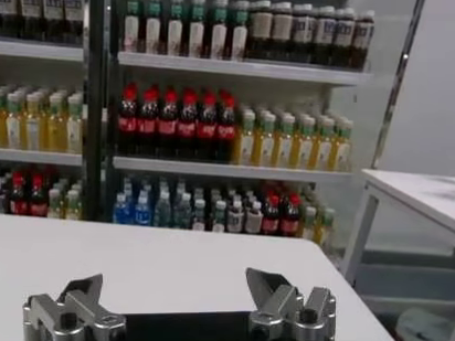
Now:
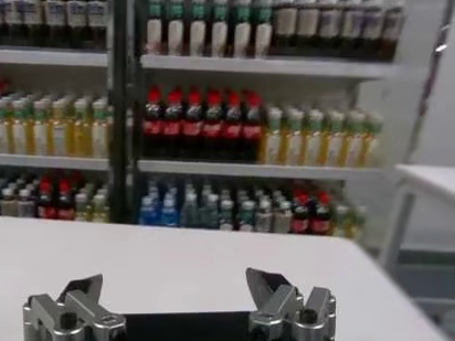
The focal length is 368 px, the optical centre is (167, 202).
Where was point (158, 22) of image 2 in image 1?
[135, 19]
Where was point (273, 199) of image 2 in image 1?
[245, 199]
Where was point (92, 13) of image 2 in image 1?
[68, 7]
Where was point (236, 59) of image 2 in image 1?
[213, 59]
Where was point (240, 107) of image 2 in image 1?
[215, 108]
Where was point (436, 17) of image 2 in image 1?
[404, 29]
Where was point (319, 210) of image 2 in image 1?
[290, 210]
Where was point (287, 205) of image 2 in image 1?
[259, 205]
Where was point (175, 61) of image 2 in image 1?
[151, 59]
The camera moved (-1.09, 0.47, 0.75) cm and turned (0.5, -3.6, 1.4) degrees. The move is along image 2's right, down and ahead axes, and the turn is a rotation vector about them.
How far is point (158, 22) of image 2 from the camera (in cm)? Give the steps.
In image 1: (135, 19)
Lens distortion: small
Without the rotation = (135, 19) rotated by (-0.5, 3.6, -1.4) degrees = (154, 24)
Shift in x = 154 - 158 = -4 px, too small to triangulate
Depth ≈ 121.5 cm
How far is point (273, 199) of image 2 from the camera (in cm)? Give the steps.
In image 1: (245, 199)
Lens distortion: small
Without the rotation = (245, 199) rotated by (-0.5, 3.6, -1.4) degrees = (269, 200)
Shift in x = 269 - 273 = -4 px, too small to triangulate
Depth ≈ 142.8 cm
